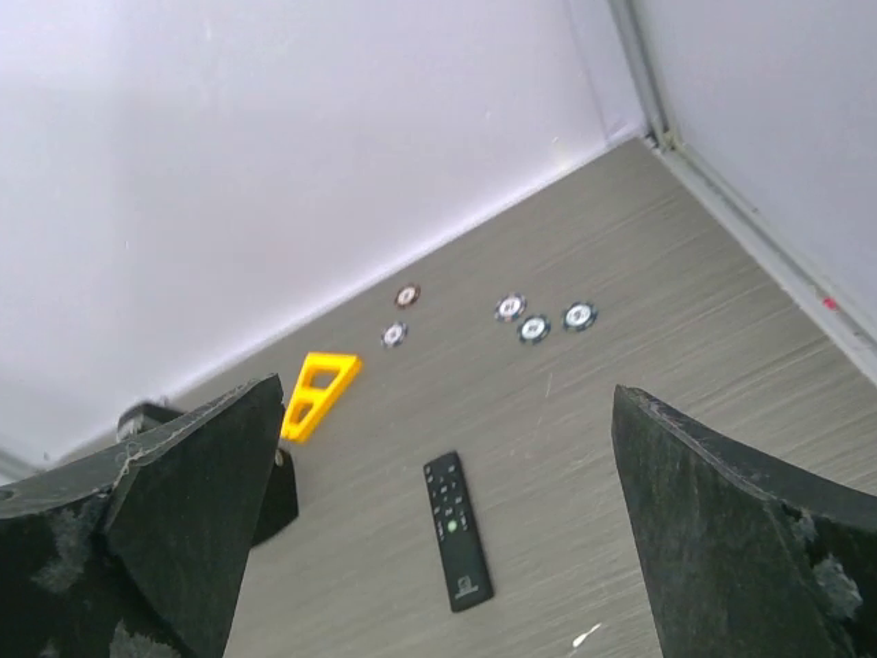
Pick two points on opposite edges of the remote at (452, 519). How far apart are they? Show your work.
Real span: about 15.1 cm
Opposite edges: (437, 458), (474, 606)
Apparent span = sqrt((474 - 437)^2 + (606 - 458)^2) = 153 px
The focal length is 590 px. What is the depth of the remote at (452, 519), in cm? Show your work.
Distance = focal length * real span / apparent span = 590 * 15.1 / 153 = 58.2 cm
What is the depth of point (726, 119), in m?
0.591
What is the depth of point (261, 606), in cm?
61.6
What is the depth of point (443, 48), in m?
0.714
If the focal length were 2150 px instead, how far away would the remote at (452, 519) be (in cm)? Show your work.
Distance = focal length * real span / apparent span = 2150 * 15.1 / 153 = 212.2 cm
